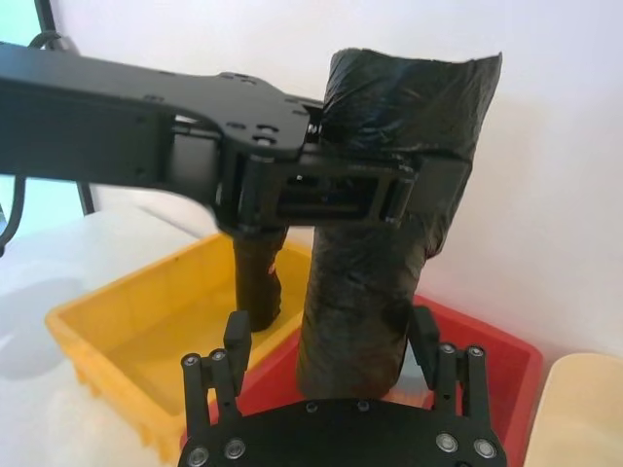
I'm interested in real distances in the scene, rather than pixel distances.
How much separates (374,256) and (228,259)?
374 millimetres

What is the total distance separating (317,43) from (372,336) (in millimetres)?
317

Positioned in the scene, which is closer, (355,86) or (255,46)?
(355,86)

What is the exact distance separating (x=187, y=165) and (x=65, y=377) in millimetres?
353

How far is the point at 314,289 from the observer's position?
0.16m

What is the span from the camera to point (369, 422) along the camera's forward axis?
4.17 inches

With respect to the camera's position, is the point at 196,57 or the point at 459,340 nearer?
the point at 459,340

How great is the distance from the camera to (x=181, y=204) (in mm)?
607

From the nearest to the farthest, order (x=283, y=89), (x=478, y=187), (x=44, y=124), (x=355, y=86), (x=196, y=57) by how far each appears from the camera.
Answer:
(x=44, y=124)
(x=355, y=86)
(x=478, y=187)
(x=283, y=89)
(x=196, y=57)

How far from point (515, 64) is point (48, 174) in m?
0.31

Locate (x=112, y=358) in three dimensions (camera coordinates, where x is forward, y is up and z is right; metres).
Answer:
(0.374, -0.124, -0.196)

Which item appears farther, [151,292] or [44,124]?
[151,292]

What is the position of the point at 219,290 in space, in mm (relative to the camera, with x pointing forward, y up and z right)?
(481, -72, -115)

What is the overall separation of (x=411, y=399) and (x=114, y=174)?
0.27m

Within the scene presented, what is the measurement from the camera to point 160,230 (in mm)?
612

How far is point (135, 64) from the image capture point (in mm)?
549

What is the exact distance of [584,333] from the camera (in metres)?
0.32

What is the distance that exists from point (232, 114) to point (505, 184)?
285 millimetres

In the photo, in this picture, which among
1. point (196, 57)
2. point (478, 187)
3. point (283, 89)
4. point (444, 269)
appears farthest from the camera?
point (196, 57)

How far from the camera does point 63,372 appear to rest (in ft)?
1.19

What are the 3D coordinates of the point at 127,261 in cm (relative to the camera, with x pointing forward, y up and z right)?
(53.0, -4.0, -25.6)

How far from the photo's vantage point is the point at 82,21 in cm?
59.4

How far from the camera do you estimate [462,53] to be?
0.30 metres
